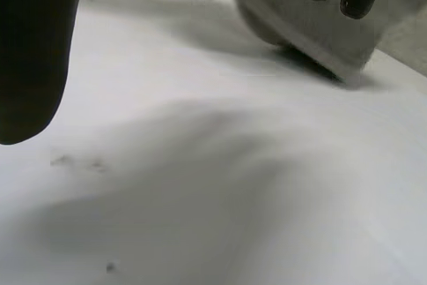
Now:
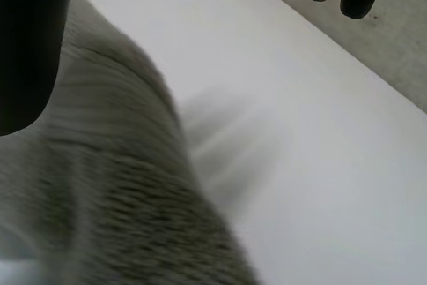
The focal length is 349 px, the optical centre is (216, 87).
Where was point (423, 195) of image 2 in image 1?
out of view
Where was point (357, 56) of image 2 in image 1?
out of view
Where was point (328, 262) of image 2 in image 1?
out of view
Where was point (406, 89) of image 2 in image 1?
out of view
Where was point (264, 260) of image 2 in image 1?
out of view
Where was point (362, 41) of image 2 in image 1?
out of view
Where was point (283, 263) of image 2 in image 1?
out of view
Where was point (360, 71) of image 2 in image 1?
out of view
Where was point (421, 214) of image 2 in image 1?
out of view
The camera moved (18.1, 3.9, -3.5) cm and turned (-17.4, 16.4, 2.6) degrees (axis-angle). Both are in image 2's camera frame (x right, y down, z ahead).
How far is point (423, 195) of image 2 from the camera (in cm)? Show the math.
Same point in image 1: out of view, so can't triangulate
Depth by eye ≈ 39.0 cm
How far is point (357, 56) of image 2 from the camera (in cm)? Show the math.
Same point in image 1: out of view, so can't triangulate
Depth by eye ≈ 64.5 cm
